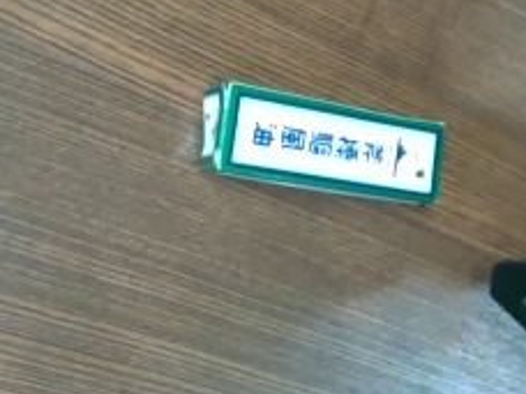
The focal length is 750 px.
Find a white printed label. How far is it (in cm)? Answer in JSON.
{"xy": [303, 141], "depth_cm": 27.6}
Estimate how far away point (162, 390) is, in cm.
28.4
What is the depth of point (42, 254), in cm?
27.1
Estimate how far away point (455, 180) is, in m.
0.330
